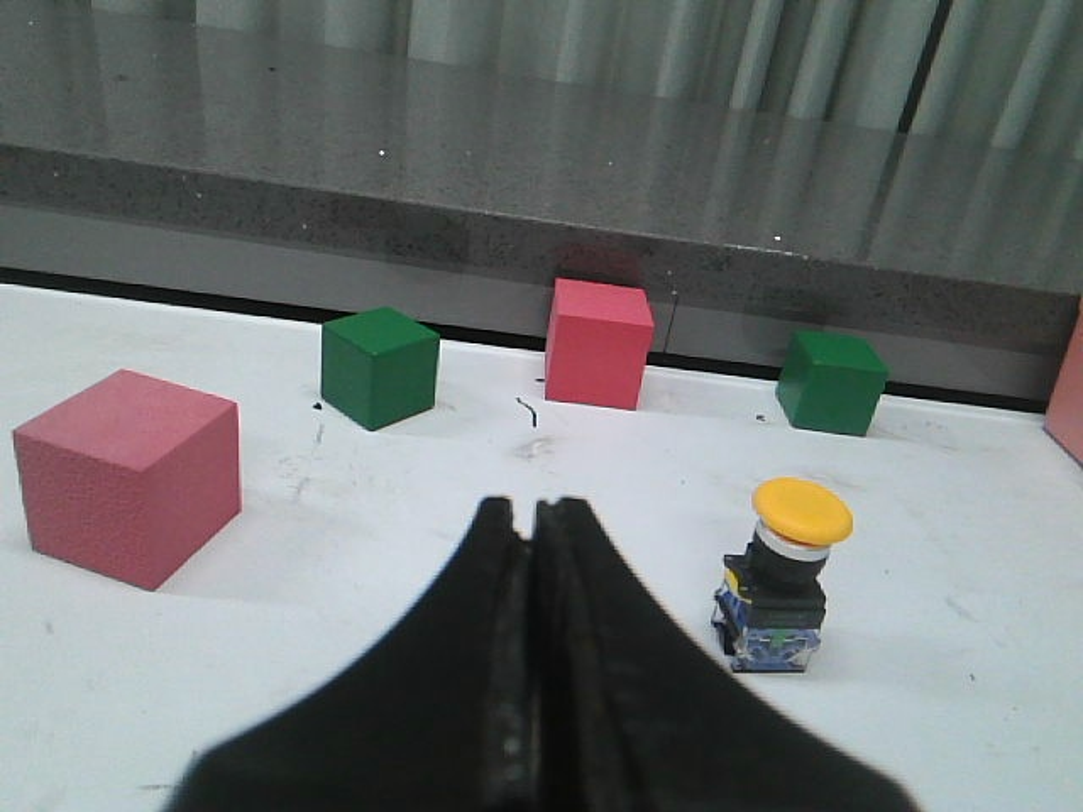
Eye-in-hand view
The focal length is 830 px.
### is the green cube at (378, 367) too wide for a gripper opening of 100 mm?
No

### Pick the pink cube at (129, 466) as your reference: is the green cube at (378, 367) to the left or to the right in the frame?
Right

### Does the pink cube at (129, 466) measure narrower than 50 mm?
No

